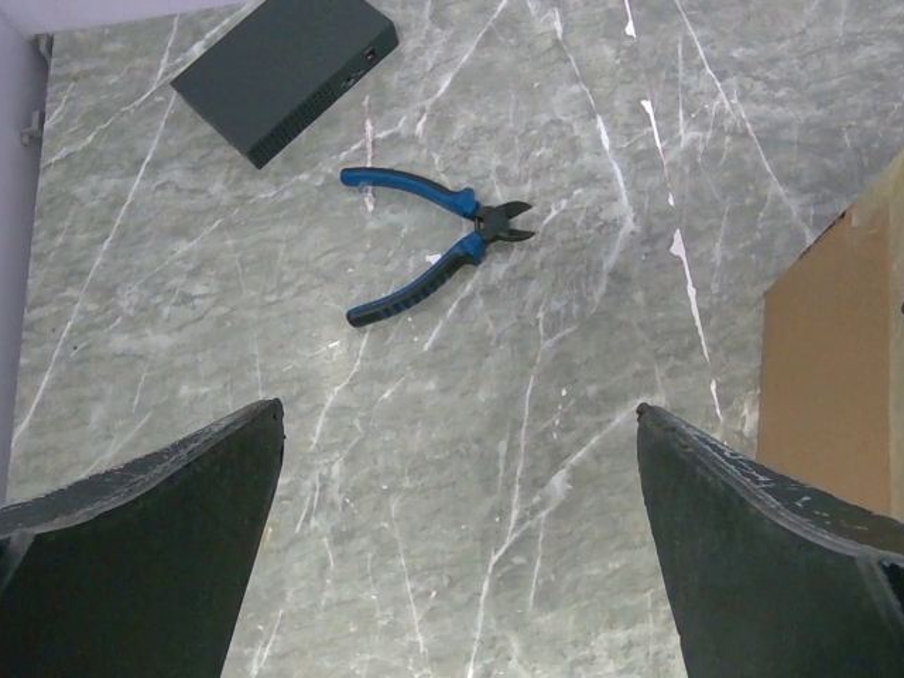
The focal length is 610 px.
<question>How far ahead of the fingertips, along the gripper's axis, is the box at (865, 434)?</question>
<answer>It's 5 centimeters.</answer>
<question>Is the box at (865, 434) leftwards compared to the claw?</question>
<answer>No</answer>
